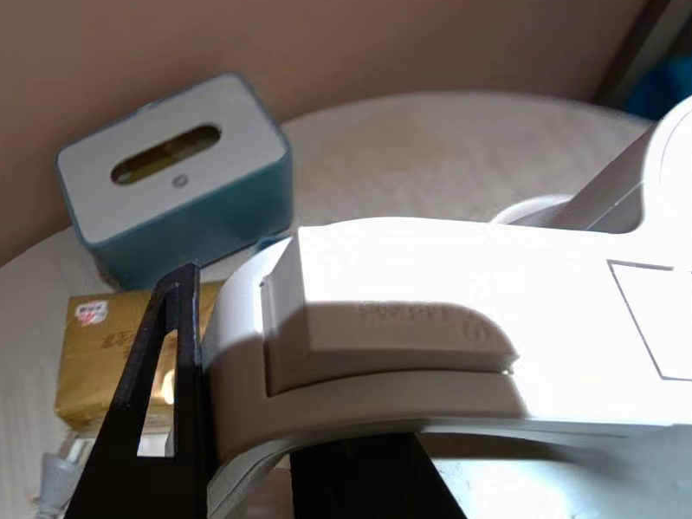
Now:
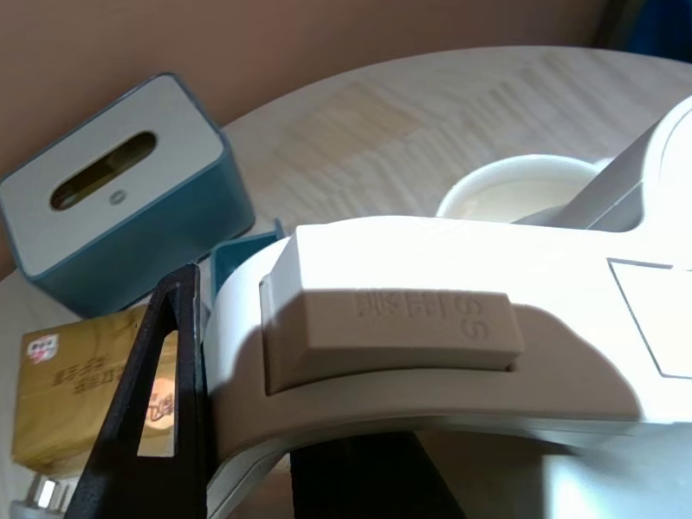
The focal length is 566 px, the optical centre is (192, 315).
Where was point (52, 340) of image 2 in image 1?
[101, 305]
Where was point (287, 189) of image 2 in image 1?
[323, 198]
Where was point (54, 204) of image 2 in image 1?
[113, 179]
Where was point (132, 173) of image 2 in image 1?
[195, 161]
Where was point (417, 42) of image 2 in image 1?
[447, 79]
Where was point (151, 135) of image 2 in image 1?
[213, 129]
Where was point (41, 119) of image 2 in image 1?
[109, 97]
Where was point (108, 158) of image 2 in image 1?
[167, 144]
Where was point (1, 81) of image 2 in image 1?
[82, 57]
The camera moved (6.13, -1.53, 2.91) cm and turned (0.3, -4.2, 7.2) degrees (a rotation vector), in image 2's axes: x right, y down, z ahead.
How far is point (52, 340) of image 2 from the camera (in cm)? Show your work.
Same point in image 1: (101, 305)
Lens distortion: small
Corrected for the turn = (101, 305) rotated by (-0.3, 4.2, -7.2) degrees = (143, 317)
Parallax in x = 143 - 52 = 91 px
Pixels from centre = 143 - 192 = -49 px
Depth = (focal length * move right - pixels from centre * move ahead) / parallax = (566 * 6.13 - (-49) * 2.91) / 91 = (3469.58 - (-142.59)) / 91 = 3612.17 / 91 = 39.7 cm
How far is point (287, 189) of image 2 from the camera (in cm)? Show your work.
Same point in image 1: (323, 198)
Lens distortion: small
Corrected for the turn = (323, 198) rotated by (-0.3, 4.2, -7.2) degrees = (351, 180)
Parallax in x = 351 - 287 = 64 px
Pixels from centre = 351 - 192 = 159 px
Depth = (focal length * move right - pixels from centre * move ahead) / parallax = (566 * 6.13 - 159 * 2.91) / 64 = (3469.58 - 462.69) / 64 = 3006.89 / 64 = 47.0 cm
